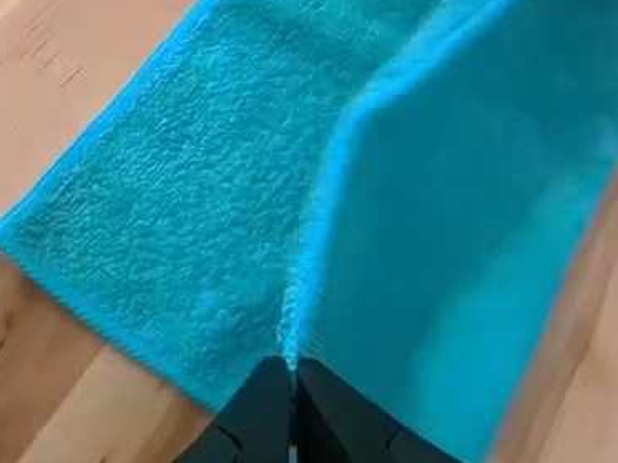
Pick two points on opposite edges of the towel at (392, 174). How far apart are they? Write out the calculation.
Real size ≈ 17.1 cm
Edges: (147, 65), (570, 254)
Size in the image = √((570 - 147)² + (254 - 65)²) = 463 px
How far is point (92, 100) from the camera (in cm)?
17.3
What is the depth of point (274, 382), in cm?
9.1
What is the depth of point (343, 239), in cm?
17.9
